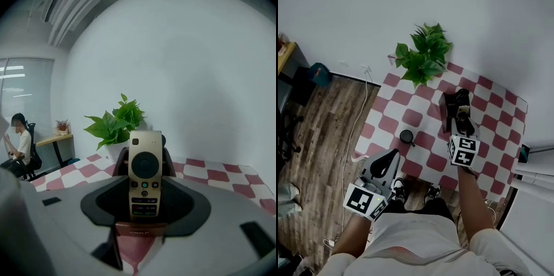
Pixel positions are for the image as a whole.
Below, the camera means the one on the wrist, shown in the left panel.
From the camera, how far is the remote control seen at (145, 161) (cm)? About 10.6 cm.
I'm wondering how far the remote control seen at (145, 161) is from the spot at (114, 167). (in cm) About 25.2 cm.
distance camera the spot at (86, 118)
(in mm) About 768 mm.
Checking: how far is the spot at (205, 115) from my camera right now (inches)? About 10.5 in.
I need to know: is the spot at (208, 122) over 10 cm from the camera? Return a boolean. True
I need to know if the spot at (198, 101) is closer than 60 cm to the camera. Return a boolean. True
